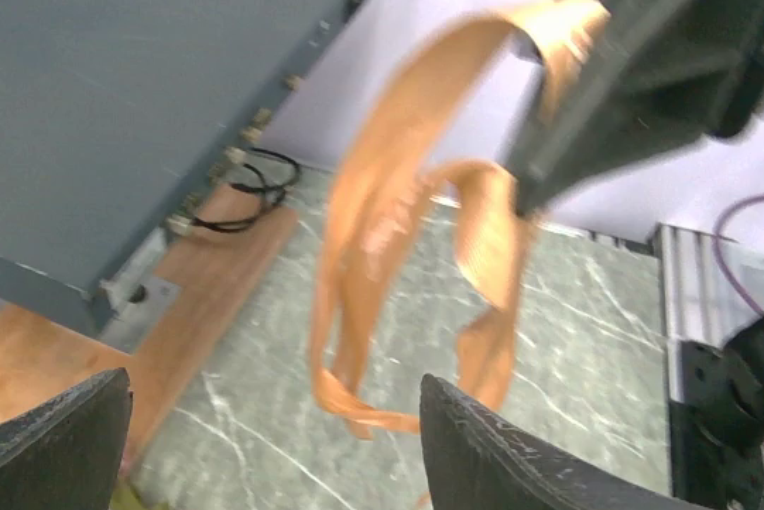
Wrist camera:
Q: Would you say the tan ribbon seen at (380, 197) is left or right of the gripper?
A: right
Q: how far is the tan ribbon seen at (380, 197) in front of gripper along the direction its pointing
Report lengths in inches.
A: 2.2
